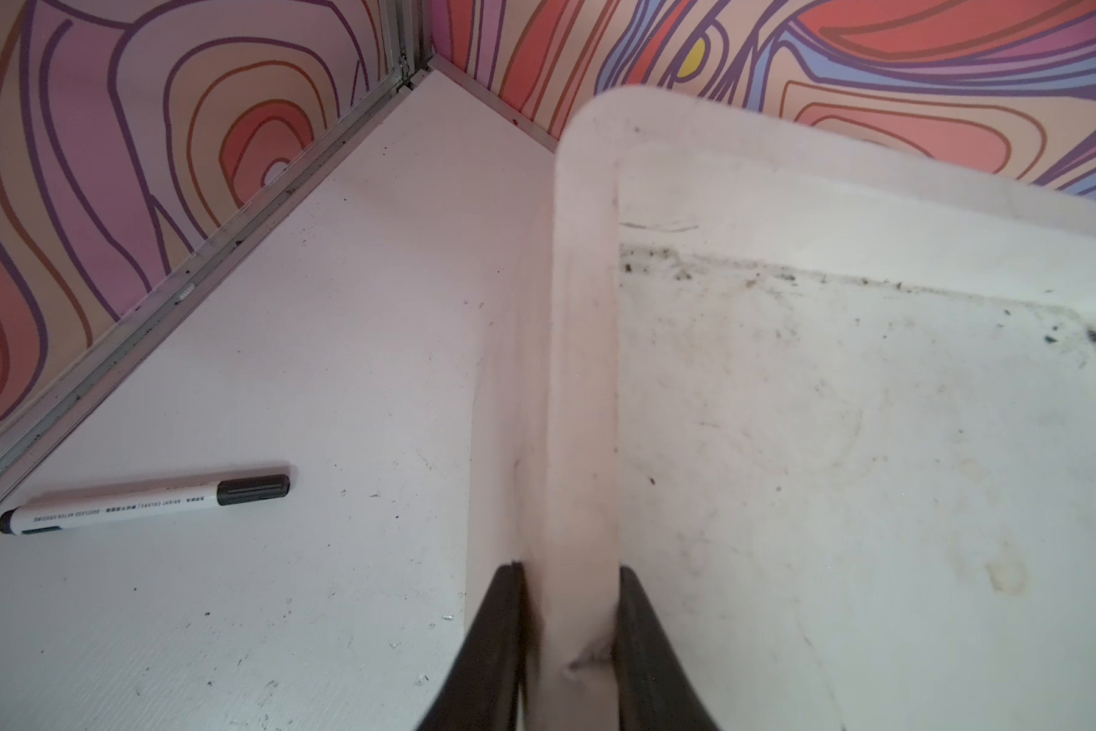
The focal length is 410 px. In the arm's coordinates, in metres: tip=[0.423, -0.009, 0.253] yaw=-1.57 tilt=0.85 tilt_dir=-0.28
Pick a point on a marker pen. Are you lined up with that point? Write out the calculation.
Marker pen: at (78, 511)
Spot straight below the gripper: (562, 590)
Offset right in the image: about -0.236 m
Offset up in the image: about 0.017 m
Image right, in the arm's axes = (cos(yaw), sin(yaw)) = (cos(-1.57), sin(-1.57)) = (0.001, -1.000)
Image up, in the arm's axes = (-sin(yaw), cos(yaw)) = (1.000, 0.001)
Move = offset right * image right + offset up * image up = -0.236 * (0.001, -1.000) + 0.017 * (1.000, 0.001) = (0.017, 0.236) m
Target = tip + move = (0.423, -0.009) + (0.017, 0.236) = (0.440, 0.227) m
Distance to move = sqrt(0.017^2 + 0.236^2) = 0.237 m
Lined up (within 0.02 m)? 0.237 >= 0.02, so no
